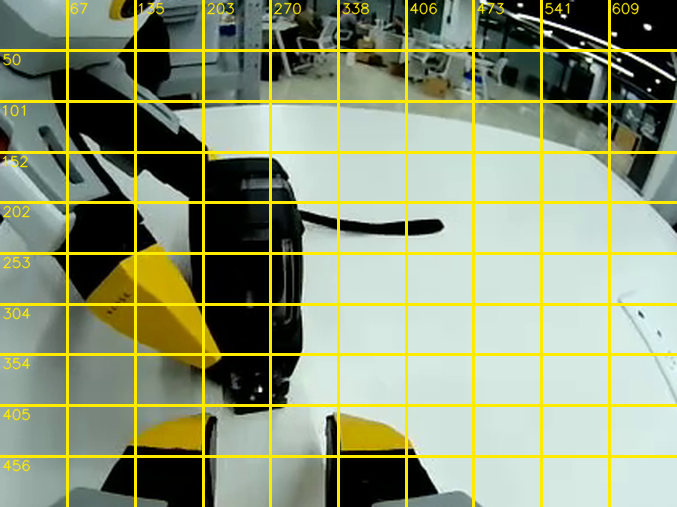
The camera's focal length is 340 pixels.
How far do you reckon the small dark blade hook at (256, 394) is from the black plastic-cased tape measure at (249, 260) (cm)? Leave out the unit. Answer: 6.2
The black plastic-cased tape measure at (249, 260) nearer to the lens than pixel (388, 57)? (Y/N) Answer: Y.
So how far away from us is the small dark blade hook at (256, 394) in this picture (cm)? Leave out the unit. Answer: 13.7
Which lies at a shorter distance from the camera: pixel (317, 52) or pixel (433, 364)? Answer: pixel (433, 364)
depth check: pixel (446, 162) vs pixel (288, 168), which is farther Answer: pixel (446, 162)
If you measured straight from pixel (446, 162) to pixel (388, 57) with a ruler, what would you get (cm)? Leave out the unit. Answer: 507.3
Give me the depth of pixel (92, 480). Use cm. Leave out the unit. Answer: 9.4
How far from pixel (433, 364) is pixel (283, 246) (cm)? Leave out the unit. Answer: 11.6
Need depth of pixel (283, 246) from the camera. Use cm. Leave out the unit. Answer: 12.3
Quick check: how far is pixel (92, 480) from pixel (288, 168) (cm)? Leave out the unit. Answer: 30.3
